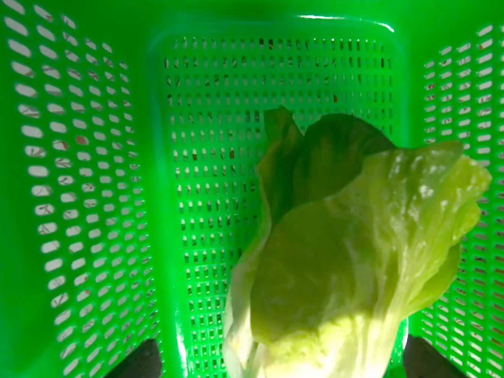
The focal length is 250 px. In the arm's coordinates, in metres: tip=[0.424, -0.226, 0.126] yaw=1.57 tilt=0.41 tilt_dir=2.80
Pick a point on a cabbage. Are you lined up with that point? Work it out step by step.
Cabbage: at (333, 323)
Going straight down, the gripper lands at: (277, 341)
Offset right in the image ~ 0.023 m
Offset up in the image ~ 0.007 m
Image right, in the arm's axes = (cos(yaw), sin(yaw)) = (cos(1.57), sin(1.57)) = (0.001, 1.000)
Image up, in the arm's axes = (-sin(yaw), cos(yaw)) = (-1.000, 0.001)
Move = offset right * image right + offset up * image up = 0.023 * (0.001, 1.000) + 0.007 * (-1.000, 0.001) = (-0.007, 0.023) m
Target = tip + move = (0.424, -0.226) + (-0.007, 0.023) = (0.417, -0.203) m
Length of the move = sqrt((-0.007)**2 + 0.023**2) = 0.024 m
Lined up (within 0.02 m)? 0.024 >= 0.02, so no
